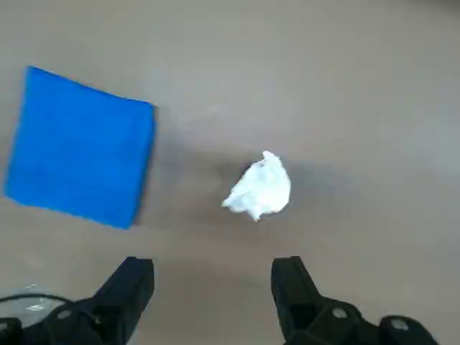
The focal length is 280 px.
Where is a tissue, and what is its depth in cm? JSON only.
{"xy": [260, 189], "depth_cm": 39.6}
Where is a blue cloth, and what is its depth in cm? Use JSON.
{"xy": [79, 146], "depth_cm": 37.8}
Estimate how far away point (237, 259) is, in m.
0.45
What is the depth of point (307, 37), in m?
0.39
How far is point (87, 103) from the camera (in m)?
0.38
